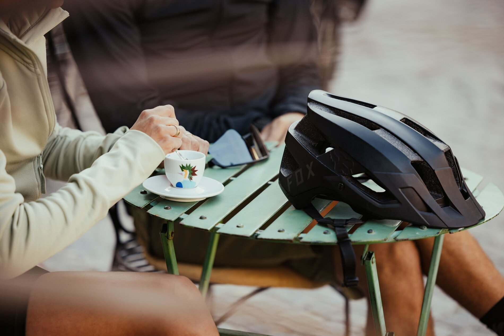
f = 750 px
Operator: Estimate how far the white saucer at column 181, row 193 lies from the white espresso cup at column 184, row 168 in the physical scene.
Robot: 1.5 inches.
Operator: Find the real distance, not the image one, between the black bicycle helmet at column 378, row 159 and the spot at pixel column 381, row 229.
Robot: 3.9 inches.
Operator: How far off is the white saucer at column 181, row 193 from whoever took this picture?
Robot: 44.8 inches.
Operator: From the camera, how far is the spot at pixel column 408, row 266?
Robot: 53.3 inches.
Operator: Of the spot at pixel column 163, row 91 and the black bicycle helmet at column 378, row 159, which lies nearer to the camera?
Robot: The black bicycle helmet at column 378, row 159.
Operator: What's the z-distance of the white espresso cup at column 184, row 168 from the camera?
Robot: 44.6 inches.
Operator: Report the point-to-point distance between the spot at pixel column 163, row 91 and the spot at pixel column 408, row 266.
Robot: 25.9 inches.
